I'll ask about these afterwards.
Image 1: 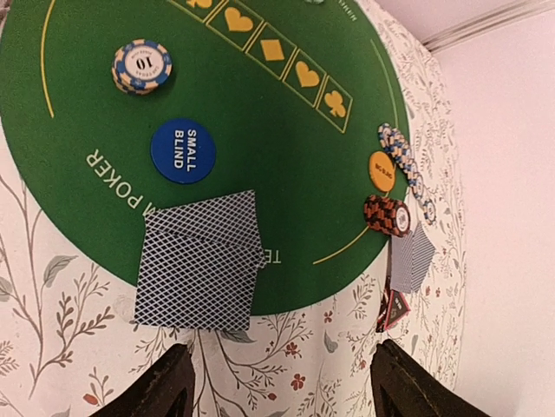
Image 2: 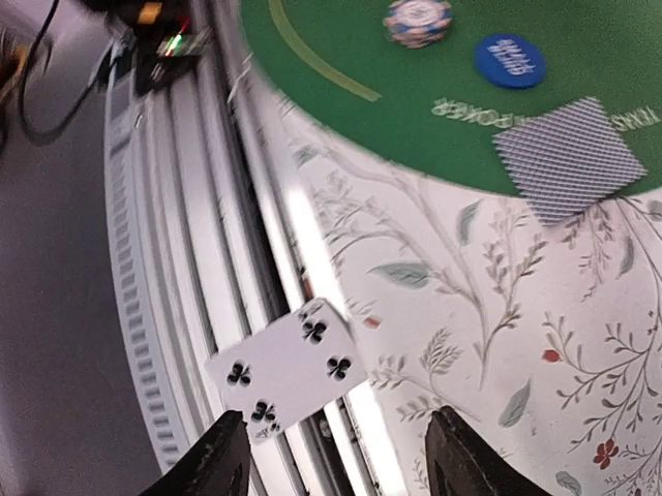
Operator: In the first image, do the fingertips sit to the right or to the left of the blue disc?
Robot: Right
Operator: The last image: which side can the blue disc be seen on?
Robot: Right
